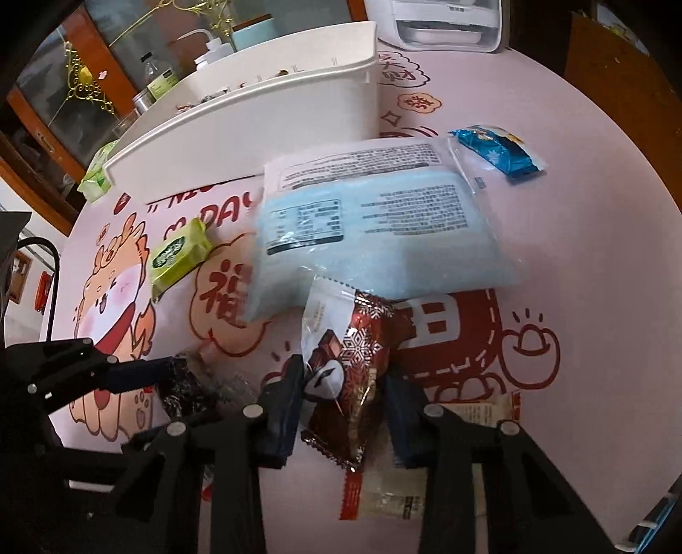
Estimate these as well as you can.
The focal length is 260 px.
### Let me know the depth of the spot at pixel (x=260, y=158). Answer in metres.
about 0.183 metres

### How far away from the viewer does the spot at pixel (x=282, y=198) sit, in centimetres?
about 14.9 centimetres

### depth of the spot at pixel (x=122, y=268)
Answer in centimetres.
about 20.8 centimetres

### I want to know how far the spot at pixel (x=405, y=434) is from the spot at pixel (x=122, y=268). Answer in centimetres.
about 30.0 centimetres

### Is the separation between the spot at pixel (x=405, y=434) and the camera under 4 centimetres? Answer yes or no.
no

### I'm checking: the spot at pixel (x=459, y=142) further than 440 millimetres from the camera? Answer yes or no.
no

